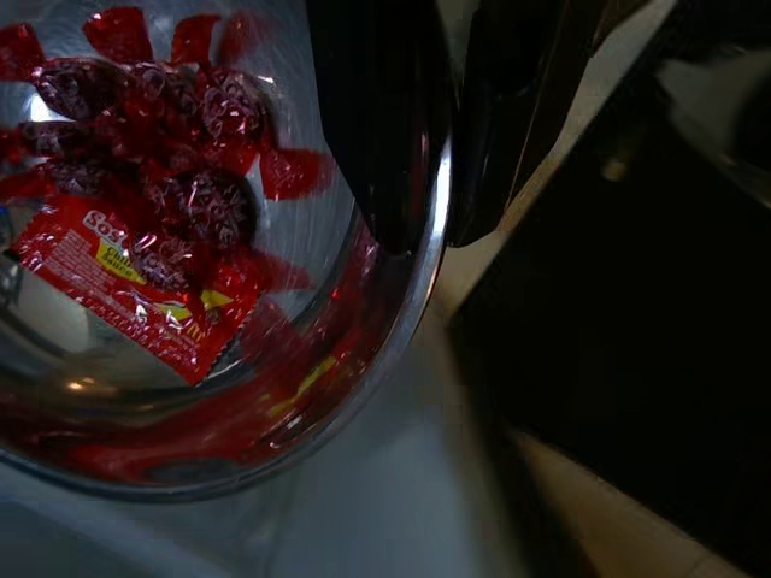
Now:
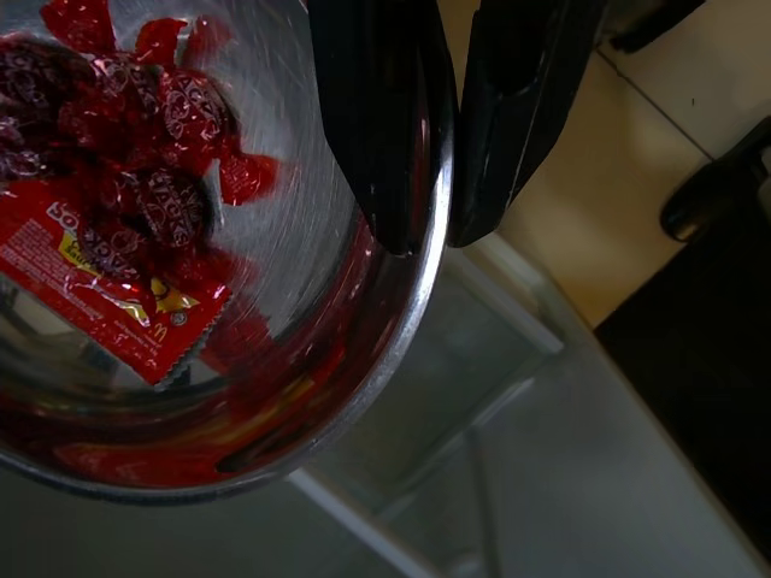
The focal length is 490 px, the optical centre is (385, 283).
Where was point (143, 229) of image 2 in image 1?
moved
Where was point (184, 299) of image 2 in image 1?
moved
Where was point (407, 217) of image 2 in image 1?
on the gripper
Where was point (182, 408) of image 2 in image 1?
moved
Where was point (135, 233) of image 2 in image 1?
moved
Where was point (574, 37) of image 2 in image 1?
on the gripper
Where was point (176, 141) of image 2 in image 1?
moved
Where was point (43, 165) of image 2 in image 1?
moved
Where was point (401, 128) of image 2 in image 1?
on the gripper
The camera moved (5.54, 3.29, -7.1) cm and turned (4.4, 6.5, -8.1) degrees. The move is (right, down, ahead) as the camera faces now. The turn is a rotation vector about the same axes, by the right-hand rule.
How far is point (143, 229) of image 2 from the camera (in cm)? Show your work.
Match in image 1: it moved, so can't triangulate
Depth by eye ≈ 17.5 cm
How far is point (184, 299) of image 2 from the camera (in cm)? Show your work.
Match in image 1: it moved, so can't triangulate
Depth by eye ≈ 15.5 cm
